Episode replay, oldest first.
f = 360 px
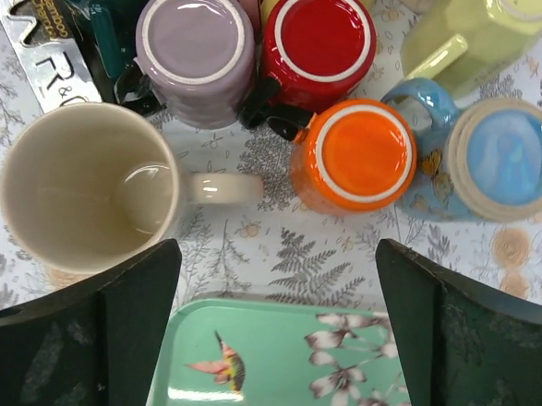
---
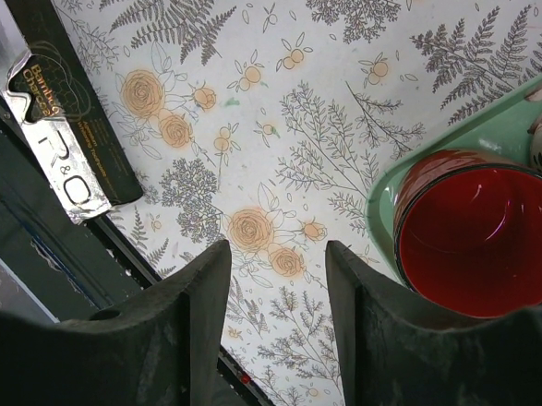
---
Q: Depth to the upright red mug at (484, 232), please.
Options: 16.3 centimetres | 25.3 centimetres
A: 25.3 centimetres
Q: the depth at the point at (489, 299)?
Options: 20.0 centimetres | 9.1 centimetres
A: 20.0 centimetres
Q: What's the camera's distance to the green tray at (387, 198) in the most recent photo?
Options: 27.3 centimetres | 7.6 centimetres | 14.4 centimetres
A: 27.3 centimetres
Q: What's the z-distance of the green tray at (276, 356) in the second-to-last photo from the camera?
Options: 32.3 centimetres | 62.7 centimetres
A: 32.3 centimetres
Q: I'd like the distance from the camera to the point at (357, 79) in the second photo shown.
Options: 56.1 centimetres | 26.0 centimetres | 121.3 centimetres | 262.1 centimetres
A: 26.0 centimetres
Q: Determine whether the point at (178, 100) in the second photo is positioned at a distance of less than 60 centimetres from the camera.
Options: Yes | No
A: Yes
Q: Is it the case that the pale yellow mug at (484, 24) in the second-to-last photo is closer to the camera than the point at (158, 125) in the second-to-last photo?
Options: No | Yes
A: Yes
